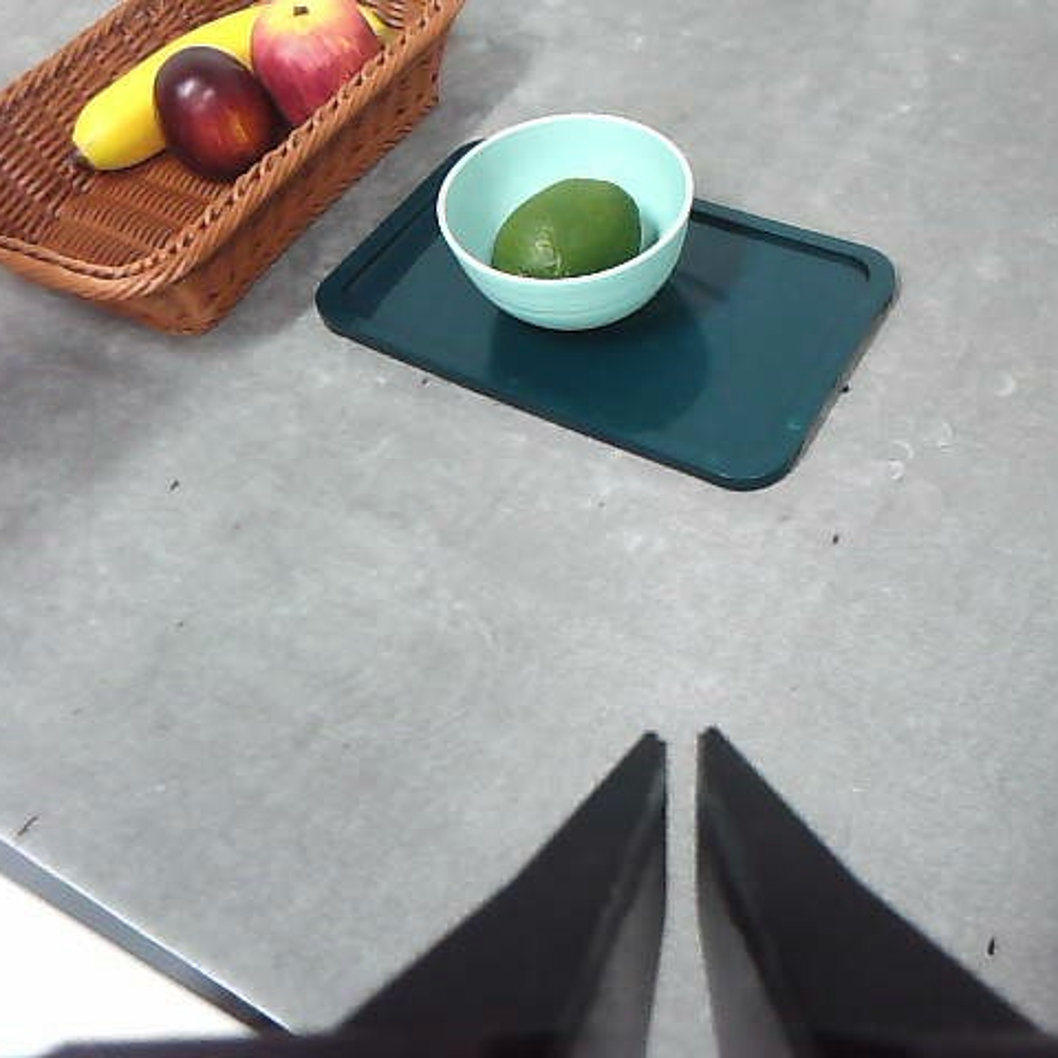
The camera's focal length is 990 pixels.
[request] For a two-finger grasp, how wide is the avocado? I need it in centimetres.
[reply] 6.7cm
[request] which is deeper the red-orange fruit @ [311, 51] or the counter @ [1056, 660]
[reply] the red-orange fruit
[request] Given the avocado and the banana, return the one farther from the camera.
[reply] the banana
[request] The maroon fruit @ [210, 106] — depth? I need it in centimetres.
[reply] 52.3cm
